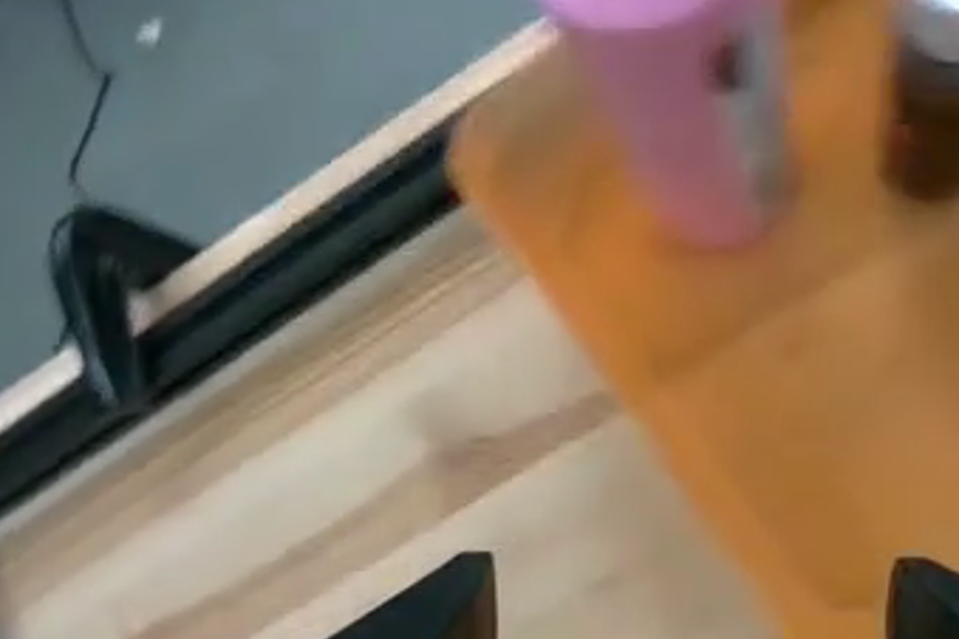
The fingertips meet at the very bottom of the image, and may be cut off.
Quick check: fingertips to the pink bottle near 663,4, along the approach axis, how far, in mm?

about 91mm

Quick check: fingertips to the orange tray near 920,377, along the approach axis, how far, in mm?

about 176mm

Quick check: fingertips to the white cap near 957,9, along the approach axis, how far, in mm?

about 117mm

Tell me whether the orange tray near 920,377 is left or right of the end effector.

right

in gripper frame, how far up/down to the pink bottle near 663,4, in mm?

up by 76mm

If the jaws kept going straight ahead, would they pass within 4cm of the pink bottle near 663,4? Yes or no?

no

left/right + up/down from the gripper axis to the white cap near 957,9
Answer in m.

right by 0.063m, up by 0.078m

